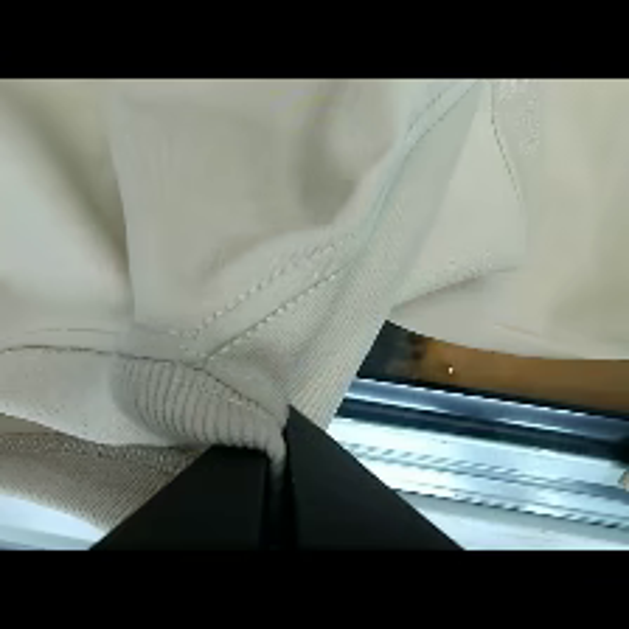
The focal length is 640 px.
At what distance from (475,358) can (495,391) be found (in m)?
0.022

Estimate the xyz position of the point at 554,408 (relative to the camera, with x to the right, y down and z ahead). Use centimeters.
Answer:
(15.1, 3.2, 34.7)

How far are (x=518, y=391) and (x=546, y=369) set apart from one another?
0.73 inches

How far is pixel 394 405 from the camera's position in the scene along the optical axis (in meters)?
0.359

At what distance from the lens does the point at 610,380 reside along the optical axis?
33.6cm

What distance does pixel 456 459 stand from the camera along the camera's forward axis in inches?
14.27

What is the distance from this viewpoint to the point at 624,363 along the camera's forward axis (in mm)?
332

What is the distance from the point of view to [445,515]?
372 millimetres

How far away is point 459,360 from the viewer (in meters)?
0.346

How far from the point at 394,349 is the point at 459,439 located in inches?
2.52

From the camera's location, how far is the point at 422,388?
35.4 centimetres

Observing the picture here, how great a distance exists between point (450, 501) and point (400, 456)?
0.130ft

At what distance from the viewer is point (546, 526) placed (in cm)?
36.5

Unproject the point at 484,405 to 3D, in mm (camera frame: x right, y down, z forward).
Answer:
(115, 31, 352)

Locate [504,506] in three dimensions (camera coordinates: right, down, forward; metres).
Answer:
(0.131, 0.090, 0.366)

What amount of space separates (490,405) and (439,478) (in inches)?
2.02

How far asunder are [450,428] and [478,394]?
0.025 metres

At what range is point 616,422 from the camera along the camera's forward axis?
0.343 meters
